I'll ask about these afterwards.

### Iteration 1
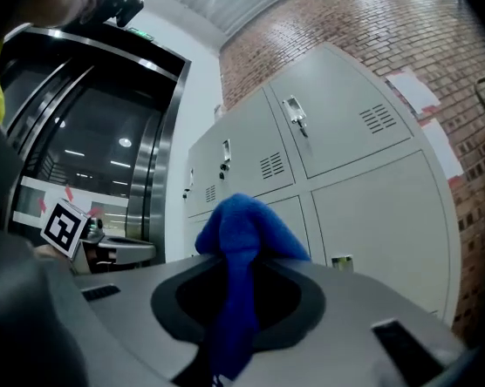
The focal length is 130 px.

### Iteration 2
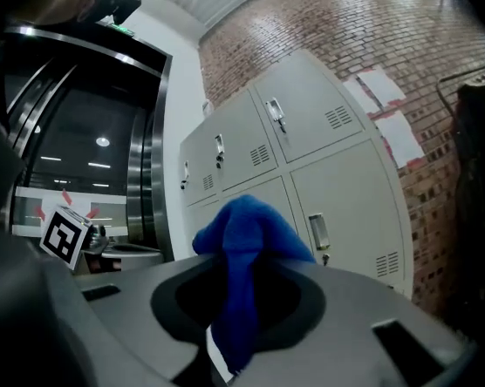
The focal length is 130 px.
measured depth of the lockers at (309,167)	36.6 centimeters
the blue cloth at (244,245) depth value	9.0 centimeters
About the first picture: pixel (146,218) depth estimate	67.7 centimeters
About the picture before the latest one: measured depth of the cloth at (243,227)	9.1 centimeters
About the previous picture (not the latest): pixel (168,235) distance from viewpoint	59.3 centimeters
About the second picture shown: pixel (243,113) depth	51.8 centimeters
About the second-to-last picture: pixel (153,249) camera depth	20.8 centimeters
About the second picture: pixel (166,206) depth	67.0 centimeters
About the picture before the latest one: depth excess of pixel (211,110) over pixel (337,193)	94.4 centimeters
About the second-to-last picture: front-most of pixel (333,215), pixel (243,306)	Pixel (243,306)
